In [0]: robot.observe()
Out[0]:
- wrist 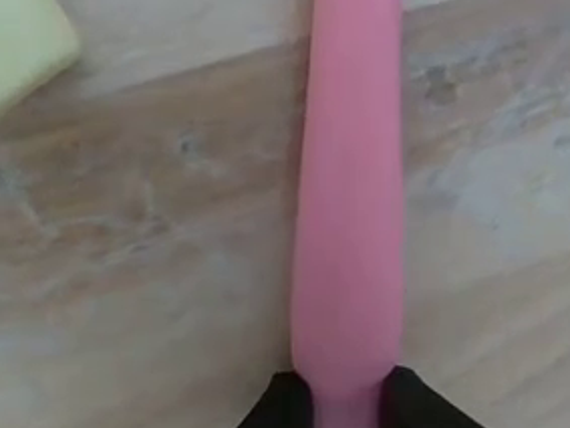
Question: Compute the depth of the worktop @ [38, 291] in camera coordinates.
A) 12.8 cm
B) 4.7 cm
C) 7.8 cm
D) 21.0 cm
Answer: C

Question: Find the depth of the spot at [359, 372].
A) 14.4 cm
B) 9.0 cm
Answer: B

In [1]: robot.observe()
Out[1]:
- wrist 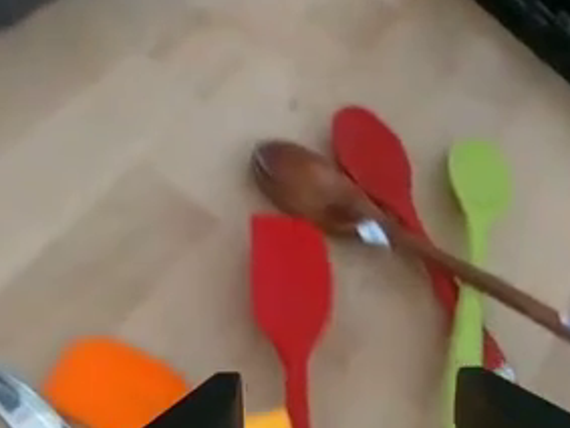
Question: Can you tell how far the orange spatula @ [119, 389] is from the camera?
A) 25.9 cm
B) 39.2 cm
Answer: A

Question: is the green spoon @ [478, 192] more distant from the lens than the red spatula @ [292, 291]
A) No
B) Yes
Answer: B

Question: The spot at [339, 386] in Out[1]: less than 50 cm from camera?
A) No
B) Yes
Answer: B

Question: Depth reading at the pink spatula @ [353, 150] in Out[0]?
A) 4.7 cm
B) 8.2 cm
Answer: B

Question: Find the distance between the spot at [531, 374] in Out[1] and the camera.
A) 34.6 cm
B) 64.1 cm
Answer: A

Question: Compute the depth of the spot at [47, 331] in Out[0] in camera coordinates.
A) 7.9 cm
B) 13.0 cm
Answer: A

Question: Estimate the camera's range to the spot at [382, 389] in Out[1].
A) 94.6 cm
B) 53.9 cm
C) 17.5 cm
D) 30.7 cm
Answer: D

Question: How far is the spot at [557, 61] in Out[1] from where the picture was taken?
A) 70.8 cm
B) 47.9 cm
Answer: B

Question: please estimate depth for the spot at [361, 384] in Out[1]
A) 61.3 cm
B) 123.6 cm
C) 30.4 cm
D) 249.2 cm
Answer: C

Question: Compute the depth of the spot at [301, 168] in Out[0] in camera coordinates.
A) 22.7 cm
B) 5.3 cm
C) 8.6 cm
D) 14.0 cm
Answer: C

